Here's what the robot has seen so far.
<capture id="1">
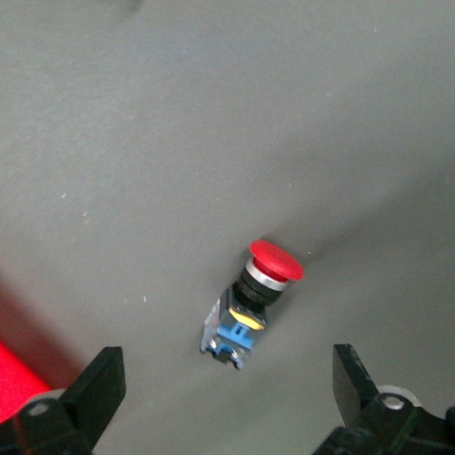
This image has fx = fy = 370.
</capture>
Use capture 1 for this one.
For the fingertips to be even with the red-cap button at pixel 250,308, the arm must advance seventy-three millimetres.
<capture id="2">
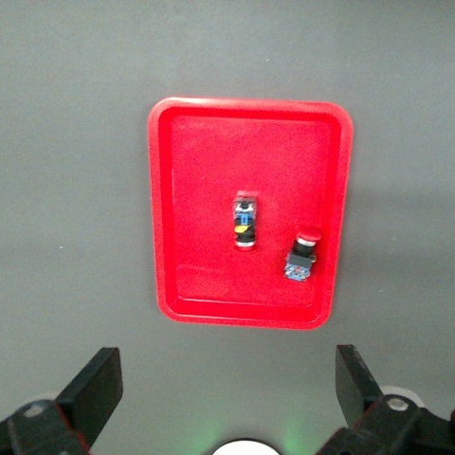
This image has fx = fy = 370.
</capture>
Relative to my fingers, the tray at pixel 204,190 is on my left.
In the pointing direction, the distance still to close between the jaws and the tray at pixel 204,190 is three hundred seventy-six millimetres.
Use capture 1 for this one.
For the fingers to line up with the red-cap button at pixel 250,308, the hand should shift nine millimetres to the right.
